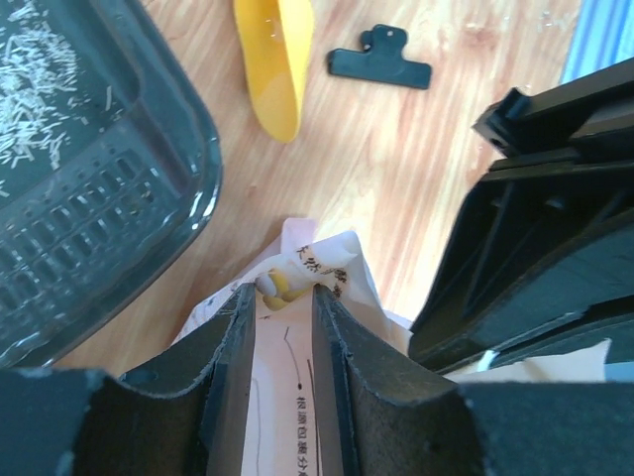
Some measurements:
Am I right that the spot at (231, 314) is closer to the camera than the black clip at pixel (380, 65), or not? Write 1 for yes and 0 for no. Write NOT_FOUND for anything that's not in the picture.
1
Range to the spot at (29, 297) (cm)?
19.0 cm
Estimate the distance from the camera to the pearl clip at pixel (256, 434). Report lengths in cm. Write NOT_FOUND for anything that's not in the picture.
NOT_FOUND
